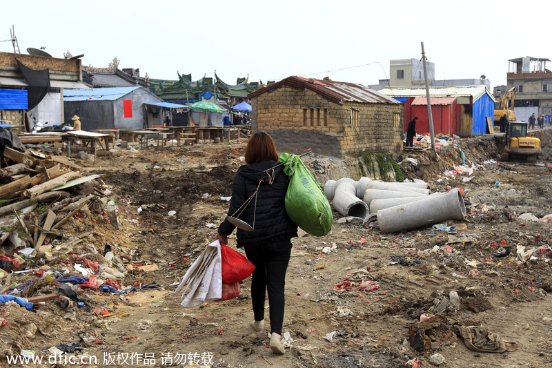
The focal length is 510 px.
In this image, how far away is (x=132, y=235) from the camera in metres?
9.02

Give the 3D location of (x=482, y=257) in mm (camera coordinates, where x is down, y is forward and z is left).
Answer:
(1070, 7324, -2995)

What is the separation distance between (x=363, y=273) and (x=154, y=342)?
10.4 ft

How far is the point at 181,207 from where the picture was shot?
11.2 m

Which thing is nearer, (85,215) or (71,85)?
(85,215)

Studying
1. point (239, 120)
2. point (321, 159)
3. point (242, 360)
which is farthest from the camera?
point (239, 120)

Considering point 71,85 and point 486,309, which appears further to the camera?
point 71,85

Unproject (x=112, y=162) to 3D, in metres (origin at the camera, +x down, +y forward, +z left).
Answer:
(-0.65, 15.47, 5.02)

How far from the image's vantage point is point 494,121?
40.4 metres

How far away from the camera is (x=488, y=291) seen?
5.77 meters

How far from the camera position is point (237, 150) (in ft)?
64.7

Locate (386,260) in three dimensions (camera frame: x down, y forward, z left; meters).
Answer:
(1.13, 7.48, -1.64)

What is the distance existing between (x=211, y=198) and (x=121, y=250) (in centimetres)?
407

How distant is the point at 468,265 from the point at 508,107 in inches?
1872

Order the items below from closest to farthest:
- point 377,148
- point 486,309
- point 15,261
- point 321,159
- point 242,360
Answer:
point 242,360 < point 486,309 < point 15,261 < point 321,159 < point 377,148

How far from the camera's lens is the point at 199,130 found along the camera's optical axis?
24359mm

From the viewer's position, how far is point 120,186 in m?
12.0

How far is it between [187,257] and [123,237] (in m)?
1.54

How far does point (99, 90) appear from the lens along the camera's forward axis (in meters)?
29.2

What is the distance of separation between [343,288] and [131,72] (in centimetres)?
3833

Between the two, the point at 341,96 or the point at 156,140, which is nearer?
the point at 341,96

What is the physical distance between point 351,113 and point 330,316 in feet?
40.4

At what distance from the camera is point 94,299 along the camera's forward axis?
535 cm
